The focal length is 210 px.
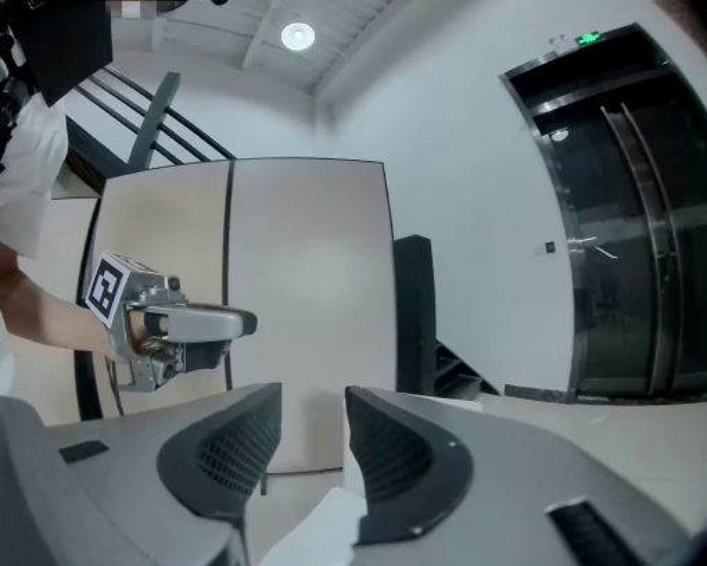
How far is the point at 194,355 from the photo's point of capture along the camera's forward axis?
20.1cm

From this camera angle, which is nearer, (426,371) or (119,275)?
(119,275)

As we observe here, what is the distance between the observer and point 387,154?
287.1 centimetres

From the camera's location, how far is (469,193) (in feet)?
6.847

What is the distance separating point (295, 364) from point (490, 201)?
7.506ft

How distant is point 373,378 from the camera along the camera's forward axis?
1072mm

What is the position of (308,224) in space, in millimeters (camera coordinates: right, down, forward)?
(-228, -308, 1045)

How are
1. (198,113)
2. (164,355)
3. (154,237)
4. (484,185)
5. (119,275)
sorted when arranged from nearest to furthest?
1. (119,275)
2. (164,355)
3. (154,237)
4. (484,185)
5. (198,113)

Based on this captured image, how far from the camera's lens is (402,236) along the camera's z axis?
107.40 inches

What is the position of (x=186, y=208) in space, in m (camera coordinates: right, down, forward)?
(-0.870, -0.406, 0.860)

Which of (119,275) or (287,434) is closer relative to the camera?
(119,275)

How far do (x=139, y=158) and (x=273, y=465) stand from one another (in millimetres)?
2299

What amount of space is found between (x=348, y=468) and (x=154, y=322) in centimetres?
65.6

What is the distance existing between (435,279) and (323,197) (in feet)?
5.807

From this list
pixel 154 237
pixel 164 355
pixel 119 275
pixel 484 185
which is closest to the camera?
pixel 119 275

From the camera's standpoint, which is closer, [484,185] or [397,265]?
[397,265]

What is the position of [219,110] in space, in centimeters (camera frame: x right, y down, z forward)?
(-218.8, -307.4, 255.6)

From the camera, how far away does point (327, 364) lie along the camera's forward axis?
1.011m

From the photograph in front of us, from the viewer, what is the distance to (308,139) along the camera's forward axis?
11.861 ft

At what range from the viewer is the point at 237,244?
932 millimetres

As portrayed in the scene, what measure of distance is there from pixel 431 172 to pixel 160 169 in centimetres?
269.2

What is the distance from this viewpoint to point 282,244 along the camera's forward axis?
997 mm

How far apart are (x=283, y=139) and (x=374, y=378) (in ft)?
13.517
